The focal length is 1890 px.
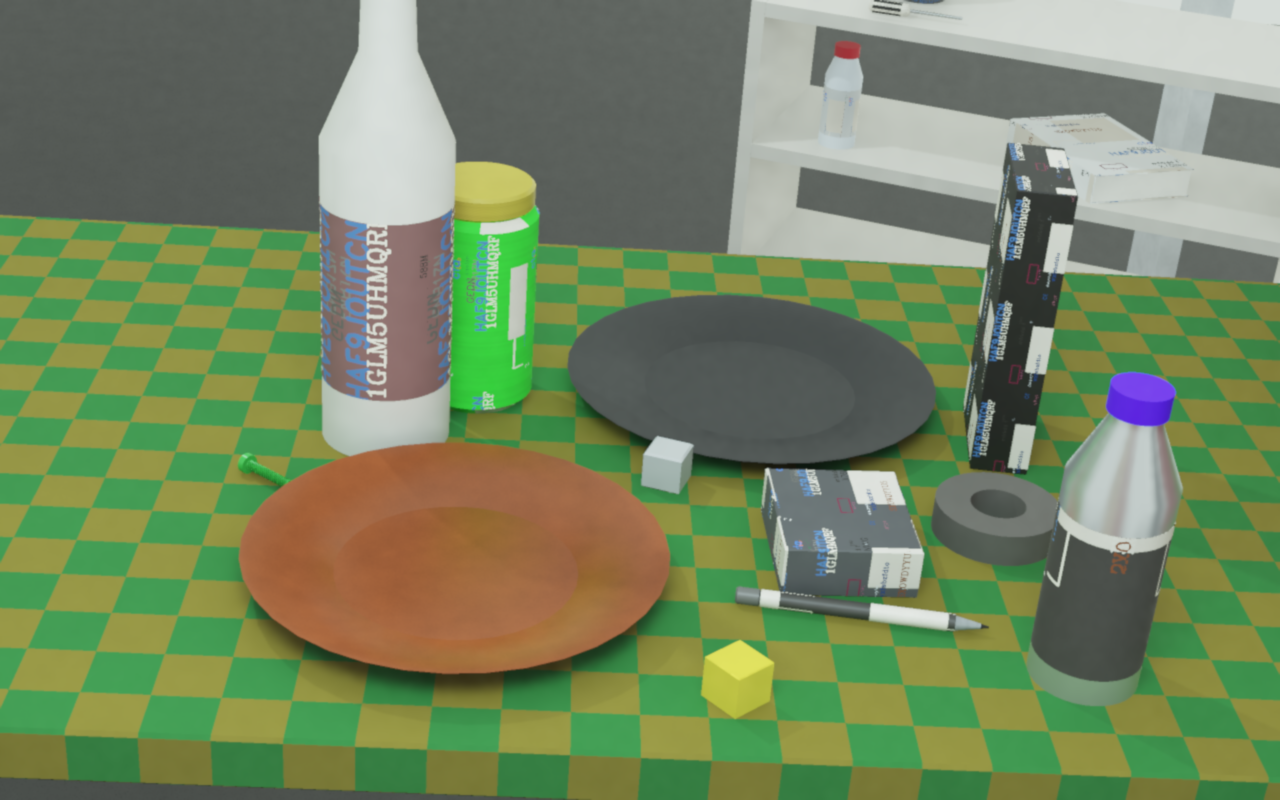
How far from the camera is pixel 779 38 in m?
2.289

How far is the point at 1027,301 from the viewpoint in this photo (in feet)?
3.599

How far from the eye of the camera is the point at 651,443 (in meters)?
1.153

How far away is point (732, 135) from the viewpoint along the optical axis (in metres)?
4.404

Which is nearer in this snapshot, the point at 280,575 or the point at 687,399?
the point at 280,575

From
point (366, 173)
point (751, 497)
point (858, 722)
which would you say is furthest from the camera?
point (751, 497)

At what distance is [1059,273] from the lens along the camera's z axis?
3.567 feet

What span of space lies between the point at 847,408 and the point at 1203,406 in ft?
0.802

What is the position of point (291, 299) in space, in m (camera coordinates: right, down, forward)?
(-0.240, -0.069, 1.300)

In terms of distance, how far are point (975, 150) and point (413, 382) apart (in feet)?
4.461

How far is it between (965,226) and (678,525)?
3.033 m

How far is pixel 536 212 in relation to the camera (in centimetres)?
114.1

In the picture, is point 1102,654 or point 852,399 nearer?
point 1102,654

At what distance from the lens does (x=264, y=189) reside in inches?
154.18

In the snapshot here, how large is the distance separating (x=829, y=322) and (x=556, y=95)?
11.043 feet

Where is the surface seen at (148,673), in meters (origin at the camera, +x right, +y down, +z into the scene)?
(-0.238, 0.132, 0.916)

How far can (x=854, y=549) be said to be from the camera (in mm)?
1005
